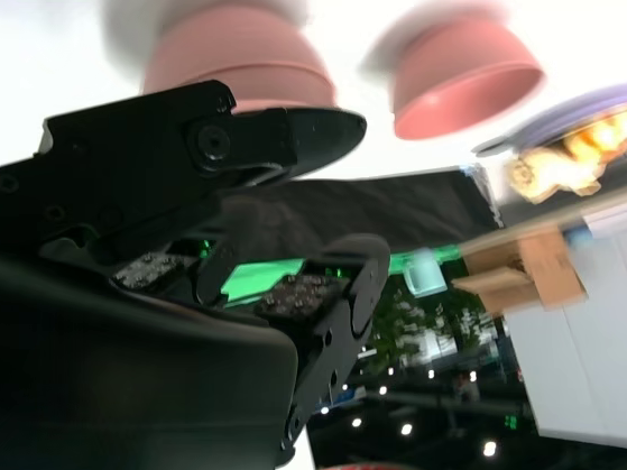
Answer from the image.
### In this photo, does the lone bowl near [463, 77] lie less than 0.17 m from the point the shot was taken from?
no

### Taking 0.057 m as the threshold, is pixel [193, 134] beyond it from the camera?
yes

### Work out how far pixel [376, 48] is from the camera's viewpoint.
0.351 m

### Compute the depth of pixel [369, 64] in camera coordinates.
0.372 m

### Is it the case that pixel [383, 311] is closer to the camera than pixel [607, 434]?
no

### the depth at pixel [602, 240]?
1.749 m

### Quick one: depth of pixel [615, 325]?
1.753 m

### Can you measure pixel [383, 311] to the lone bowl near [463, 77]?
3.531 m

